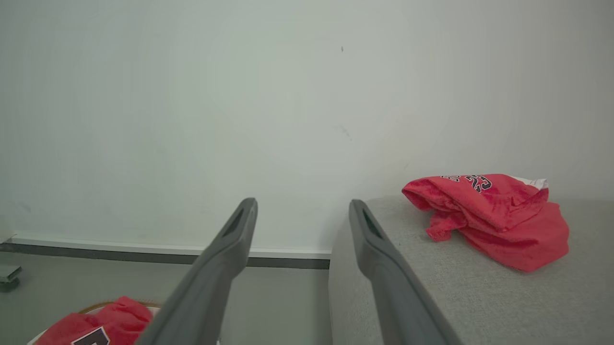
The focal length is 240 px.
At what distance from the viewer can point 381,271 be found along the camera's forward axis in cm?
7.2

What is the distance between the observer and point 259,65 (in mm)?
472

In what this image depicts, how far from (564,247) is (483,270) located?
0.092m

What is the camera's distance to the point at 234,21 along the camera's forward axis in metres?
0.436

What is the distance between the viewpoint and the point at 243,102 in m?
0.506

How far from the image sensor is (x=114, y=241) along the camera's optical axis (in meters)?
0.691

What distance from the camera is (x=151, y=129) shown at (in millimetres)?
535

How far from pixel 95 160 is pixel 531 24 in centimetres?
101.1

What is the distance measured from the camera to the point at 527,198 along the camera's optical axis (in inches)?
11.89

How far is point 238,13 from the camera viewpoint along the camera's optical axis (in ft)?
1.410

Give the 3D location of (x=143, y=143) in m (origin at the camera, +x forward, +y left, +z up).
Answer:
(0.550, 0.388, 0.111)

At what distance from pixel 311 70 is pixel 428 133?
297 millimetres

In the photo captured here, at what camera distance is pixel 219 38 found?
0.450 metres

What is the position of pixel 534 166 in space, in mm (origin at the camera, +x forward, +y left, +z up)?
(560, -571, 58)

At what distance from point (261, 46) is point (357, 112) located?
0.777 feet

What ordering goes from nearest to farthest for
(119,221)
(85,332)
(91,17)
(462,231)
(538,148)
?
(462,231) → (85,332) → (91,17) → (538,148) → (119,221)

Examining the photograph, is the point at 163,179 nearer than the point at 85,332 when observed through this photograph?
No

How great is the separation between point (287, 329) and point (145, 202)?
500 millimetres

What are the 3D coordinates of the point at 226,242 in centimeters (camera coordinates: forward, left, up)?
(8.2, 2.8, -1.8)

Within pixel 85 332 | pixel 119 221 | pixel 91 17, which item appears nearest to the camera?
pixel 85 332

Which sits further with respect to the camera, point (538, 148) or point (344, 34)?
point (538, 148)

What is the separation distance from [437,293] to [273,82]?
0.464m

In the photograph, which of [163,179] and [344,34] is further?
[163,179]
